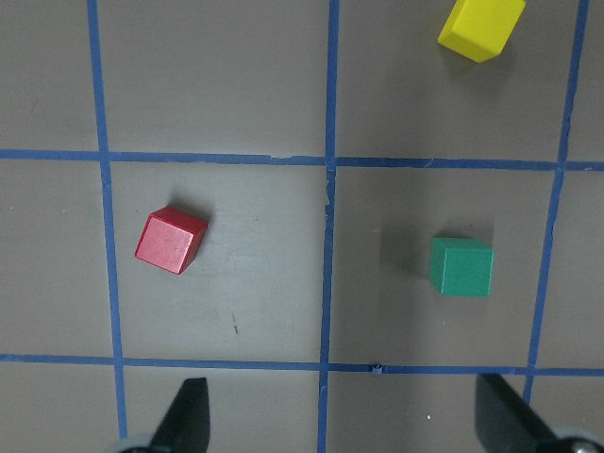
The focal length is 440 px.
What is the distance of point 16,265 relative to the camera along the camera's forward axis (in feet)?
1.656

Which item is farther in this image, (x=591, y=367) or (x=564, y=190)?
(x=591, y=367)

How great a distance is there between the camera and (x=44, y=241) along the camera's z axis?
0.497 metres

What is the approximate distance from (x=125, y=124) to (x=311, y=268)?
25.3 cm

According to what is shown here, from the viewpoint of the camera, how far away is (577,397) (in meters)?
0.536

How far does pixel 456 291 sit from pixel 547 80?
0.765 feet

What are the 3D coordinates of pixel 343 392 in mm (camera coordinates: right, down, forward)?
(42, 203, 538)

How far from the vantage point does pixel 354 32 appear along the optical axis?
43.9 cm

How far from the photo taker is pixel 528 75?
447 mm

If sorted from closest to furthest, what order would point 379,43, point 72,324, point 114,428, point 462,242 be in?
1. point 379,43
2. point 462,242
3. point 72,324
4. point 114,428

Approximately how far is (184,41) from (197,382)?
39.5 cm

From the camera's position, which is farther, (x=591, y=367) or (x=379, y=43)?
(x=591, y=367)

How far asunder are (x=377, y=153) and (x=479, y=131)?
108mm

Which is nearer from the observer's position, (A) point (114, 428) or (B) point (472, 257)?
(B) point (472, 257)

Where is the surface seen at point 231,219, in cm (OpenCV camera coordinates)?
(-8.6, -0.7, 48.9)

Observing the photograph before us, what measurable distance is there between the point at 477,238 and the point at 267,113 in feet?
0.870

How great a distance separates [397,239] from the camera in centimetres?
49.1

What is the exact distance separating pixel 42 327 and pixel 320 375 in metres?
0.335

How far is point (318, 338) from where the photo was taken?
52.1 centimetres

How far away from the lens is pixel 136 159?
0.474 meters

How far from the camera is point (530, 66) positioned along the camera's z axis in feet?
1.458

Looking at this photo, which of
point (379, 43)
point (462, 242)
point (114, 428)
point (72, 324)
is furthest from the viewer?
point (114, 428)

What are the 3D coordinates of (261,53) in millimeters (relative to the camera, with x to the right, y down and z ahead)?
(-48, -174, 445)
